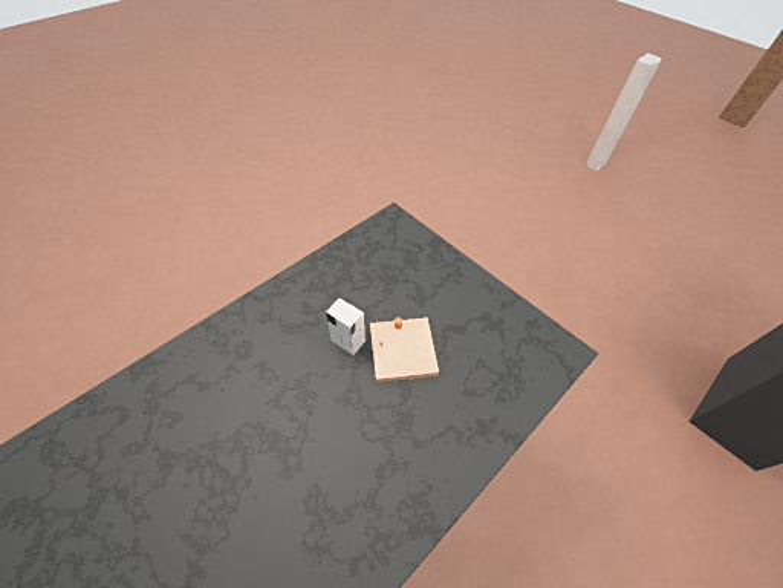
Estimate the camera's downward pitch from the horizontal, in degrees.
~54°
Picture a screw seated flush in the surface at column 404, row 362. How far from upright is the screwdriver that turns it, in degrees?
~0°
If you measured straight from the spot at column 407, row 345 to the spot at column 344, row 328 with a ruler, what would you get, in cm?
~12.8 cm
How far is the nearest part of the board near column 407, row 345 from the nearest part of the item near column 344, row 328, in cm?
~1.2 cm
